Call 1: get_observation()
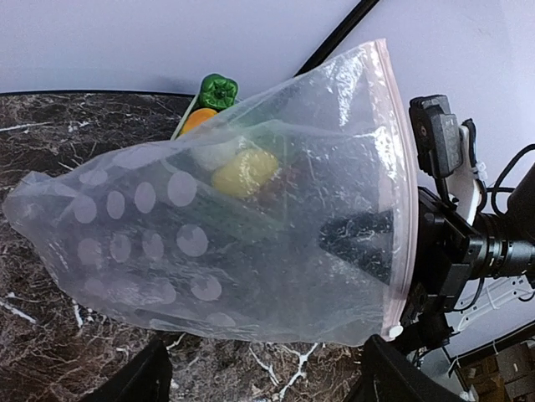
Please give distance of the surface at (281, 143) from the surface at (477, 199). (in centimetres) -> I get 14.2 centimetres.
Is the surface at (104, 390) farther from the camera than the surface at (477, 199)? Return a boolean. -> False
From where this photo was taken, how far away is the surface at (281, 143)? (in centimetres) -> About 14.7 centimetres.
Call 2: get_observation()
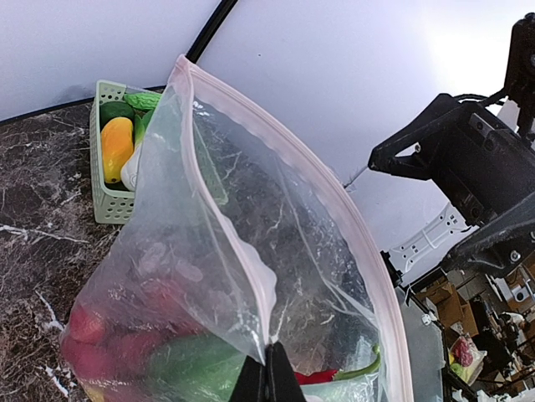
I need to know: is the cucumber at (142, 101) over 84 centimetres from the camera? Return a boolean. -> False
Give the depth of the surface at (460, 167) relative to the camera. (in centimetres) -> Looks like 17.0 centimetres.
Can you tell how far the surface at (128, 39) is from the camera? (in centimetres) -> About 52.2 centimetres.
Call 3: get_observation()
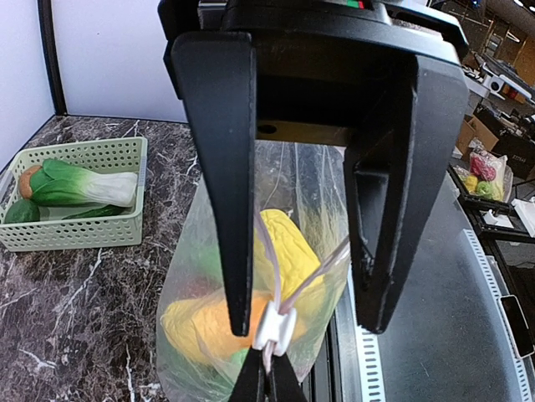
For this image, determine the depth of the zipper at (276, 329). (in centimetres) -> I'd estimate 8.0 centimetres.
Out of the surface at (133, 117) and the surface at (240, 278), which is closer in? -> Pretty sure it's the surface at (240, 278).
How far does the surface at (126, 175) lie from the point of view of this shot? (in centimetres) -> Maybe 43.8 centimetres.
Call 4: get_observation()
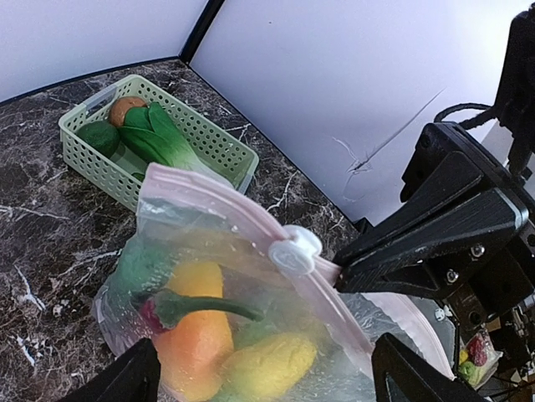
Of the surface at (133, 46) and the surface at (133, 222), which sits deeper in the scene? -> The surface at (133, 46) is deeper.
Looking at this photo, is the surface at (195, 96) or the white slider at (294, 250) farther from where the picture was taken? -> The surface at (195, 96) is deeper.
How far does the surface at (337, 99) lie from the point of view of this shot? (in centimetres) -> About 66.8 centimetres from the camera.
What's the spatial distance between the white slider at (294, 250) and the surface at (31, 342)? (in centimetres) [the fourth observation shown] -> Around 35.2 centimetres, point to point.
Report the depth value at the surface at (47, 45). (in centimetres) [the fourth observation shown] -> About 37.9 centimetres from the camera.
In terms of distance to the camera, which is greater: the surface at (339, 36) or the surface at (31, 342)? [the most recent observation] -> The surface at (339, 36) is more distant.
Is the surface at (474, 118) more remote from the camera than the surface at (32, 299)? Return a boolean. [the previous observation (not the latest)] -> True
